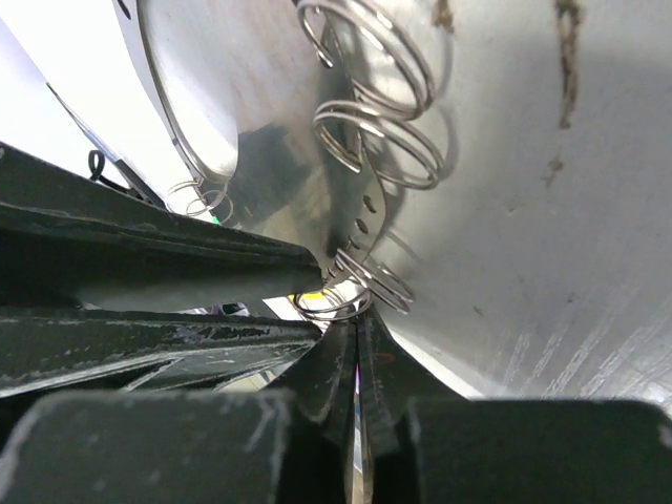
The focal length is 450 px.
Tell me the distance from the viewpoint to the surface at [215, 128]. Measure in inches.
around 5.9 inches
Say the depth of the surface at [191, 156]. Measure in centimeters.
around 18.6 centimeters
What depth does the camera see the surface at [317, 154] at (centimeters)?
around 10.6 centimeters
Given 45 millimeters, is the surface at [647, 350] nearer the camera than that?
no
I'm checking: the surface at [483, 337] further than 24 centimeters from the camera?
no
